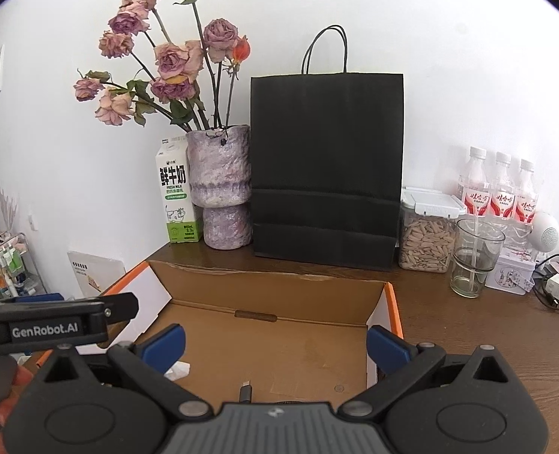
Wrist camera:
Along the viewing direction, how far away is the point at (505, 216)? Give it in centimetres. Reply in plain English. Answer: Seen from the camera, the point at (505, 216) lies at a depth of 40.1 centimetres.
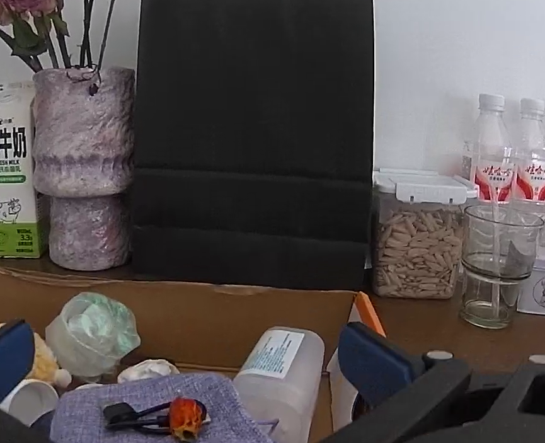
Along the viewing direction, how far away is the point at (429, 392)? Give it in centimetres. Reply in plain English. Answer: Seen from the camera, the point at (429, 392) lies at a depth of 7.9 centimetres.
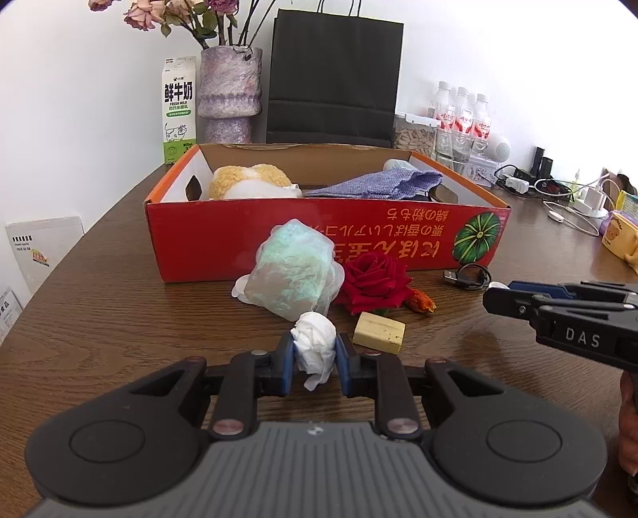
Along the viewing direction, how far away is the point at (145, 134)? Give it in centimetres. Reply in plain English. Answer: Seen from the camera, the point at (145, 134) lies at a depth of 58.8 centimetres.
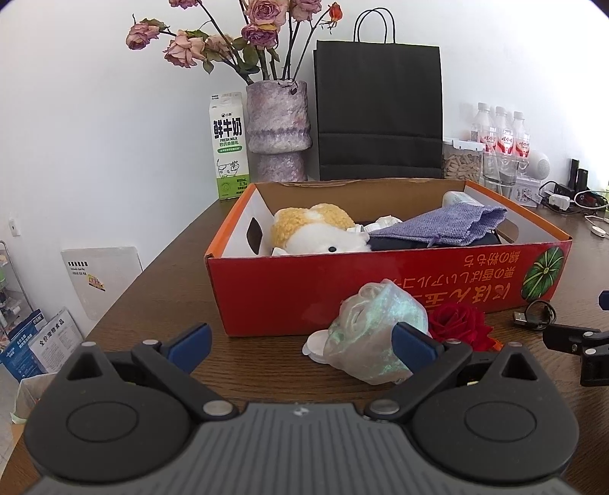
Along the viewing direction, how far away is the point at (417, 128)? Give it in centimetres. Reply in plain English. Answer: Seen from the camera, the point at (417, 128) lies at a depth of 49.2 centimetres.
